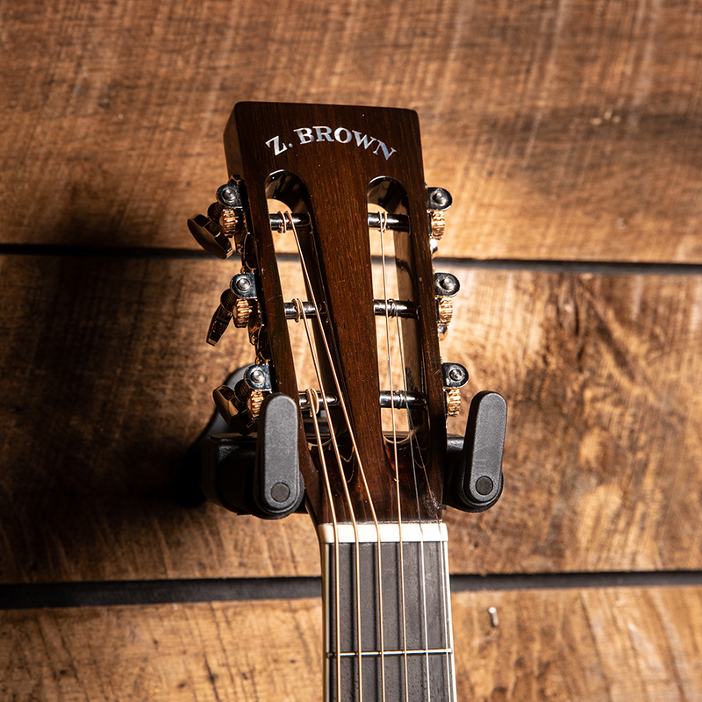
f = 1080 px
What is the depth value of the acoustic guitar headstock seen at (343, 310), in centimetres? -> Around 38.7 cm
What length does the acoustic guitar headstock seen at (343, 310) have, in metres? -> Around 0.155 m
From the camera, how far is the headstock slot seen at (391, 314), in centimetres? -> Around 39.8 cm
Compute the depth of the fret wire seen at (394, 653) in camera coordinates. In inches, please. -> Around 14.6 in
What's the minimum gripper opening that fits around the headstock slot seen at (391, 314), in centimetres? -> Around 1.5 cm
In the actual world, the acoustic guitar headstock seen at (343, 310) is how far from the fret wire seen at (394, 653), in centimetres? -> Around 12.1 cm
